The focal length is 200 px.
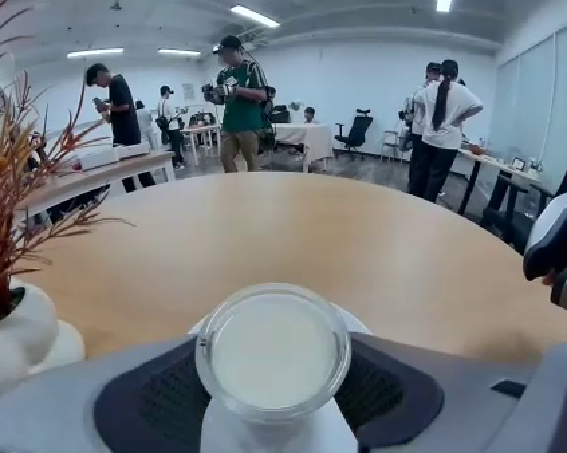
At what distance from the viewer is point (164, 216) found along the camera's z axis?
1.168 ft

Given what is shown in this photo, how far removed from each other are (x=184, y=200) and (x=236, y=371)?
433 mm

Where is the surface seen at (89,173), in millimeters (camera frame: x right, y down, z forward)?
(-1064, -307, 824)

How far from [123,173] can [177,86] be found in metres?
6.121

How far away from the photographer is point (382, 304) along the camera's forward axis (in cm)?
18.1

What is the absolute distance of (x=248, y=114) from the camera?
64.53 inches

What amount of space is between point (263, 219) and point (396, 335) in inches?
10.13

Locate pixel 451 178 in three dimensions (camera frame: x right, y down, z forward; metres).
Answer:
(3.356, -0.971, 3.408)

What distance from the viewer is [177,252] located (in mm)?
255

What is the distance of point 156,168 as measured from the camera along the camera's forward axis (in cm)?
102.2

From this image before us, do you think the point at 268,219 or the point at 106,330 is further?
the point at 268,219

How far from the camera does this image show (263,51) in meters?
4.541

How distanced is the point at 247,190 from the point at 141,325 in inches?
14.33

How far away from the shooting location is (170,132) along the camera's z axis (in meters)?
3.455

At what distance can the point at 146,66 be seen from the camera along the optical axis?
4014mm

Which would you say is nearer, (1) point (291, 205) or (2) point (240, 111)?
(1) point (291, 205)

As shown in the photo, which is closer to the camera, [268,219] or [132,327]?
[132,327]

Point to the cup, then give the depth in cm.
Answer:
(271,353), 7.1 cm
